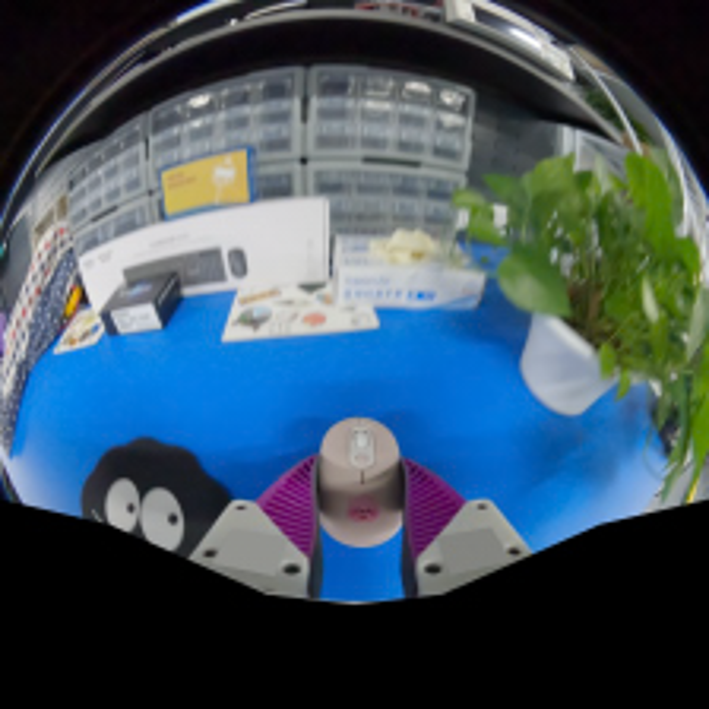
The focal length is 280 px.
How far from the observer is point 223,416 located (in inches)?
10.06

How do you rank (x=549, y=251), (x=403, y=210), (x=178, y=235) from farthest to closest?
(x=403, y=210) > (x=178, y=235) > (x=549, y=251)

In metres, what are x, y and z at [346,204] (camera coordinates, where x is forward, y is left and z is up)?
(0.422, 0.015, 0.254)

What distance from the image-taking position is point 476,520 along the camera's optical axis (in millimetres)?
84

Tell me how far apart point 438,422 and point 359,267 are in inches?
8.62

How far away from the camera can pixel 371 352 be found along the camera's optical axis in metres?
0.33

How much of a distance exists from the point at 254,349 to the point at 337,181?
30.0cm

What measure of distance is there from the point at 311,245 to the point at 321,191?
0.336ft

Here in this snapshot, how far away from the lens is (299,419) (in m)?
0.26

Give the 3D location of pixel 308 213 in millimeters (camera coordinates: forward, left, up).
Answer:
(362, 67, 203)

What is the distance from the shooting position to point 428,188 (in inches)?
16.33

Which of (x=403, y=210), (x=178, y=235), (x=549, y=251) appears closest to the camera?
(x=549, y=251)

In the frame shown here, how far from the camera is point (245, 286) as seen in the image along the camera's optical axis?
428 mm

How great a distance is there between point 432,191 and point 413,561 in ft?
1.69

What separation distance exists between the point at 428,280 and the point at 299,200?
0.726ft

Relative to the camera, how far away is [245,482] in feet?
0.68

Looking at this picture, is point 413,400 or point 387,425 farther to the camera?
point 413,400

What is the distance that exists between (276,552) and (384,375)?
0.809ft

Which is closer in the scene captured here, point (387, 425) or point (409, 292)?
point (387, 425)

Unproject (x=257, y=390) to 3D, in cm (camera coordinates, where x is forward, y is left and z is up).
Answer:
(28.2, 10.4, -4.0)

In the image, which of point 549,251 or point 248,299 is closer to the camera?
point 549,251

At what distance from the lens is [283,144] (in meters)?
0.33

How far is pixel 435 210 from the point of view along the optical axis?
448mm
